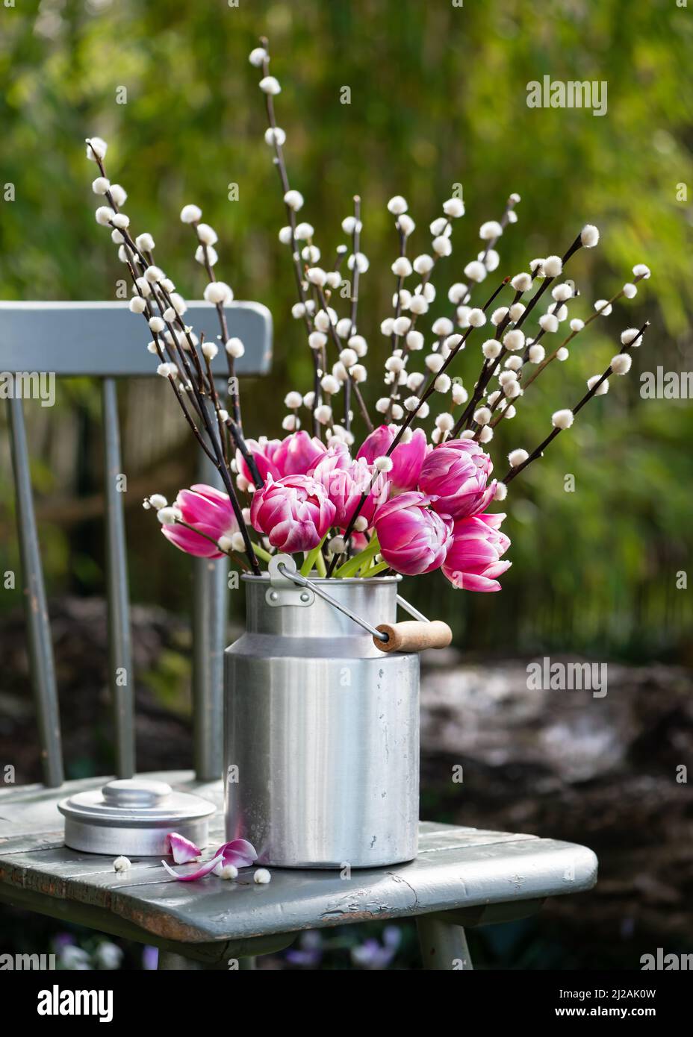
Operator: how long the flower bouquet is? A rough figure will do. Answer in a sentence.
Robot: Based on the photo, the length of the flower bouquet is estimated at 0.6 m.
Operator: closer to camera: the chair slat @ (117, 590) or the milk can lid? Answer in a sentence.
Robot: The chair slat @ (117, 590) and the milk can lid differ in depth, and the closer of them is the milk can lid.
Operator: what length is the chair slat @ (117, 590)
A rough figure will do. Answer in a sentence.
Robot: The longest measurement of the chair slat @ (117, 590) is around 0.4 m.
